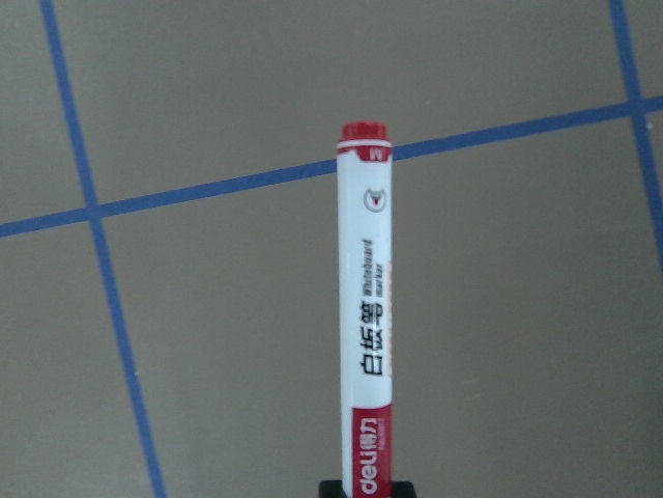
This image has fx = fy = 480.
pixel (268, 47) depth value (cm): 35
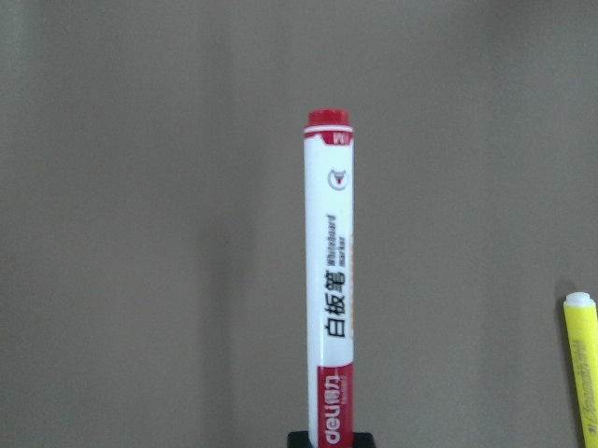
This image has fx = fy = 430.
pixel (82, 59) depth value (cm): 24
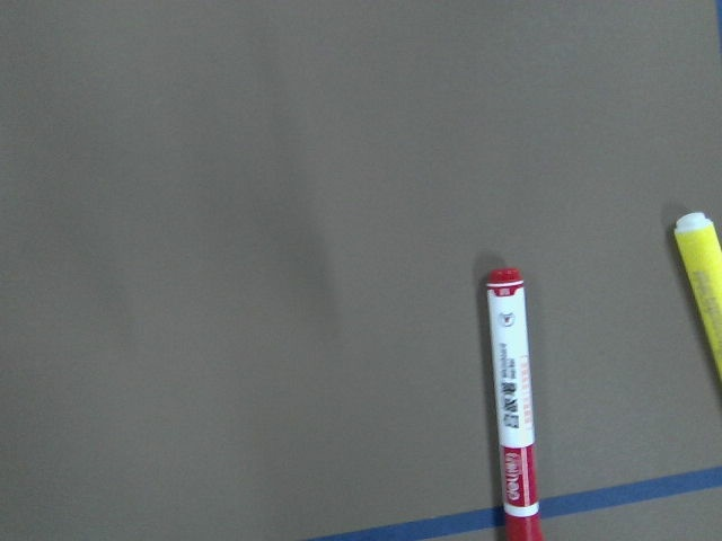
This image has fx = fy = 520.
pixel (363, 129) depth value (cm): 24
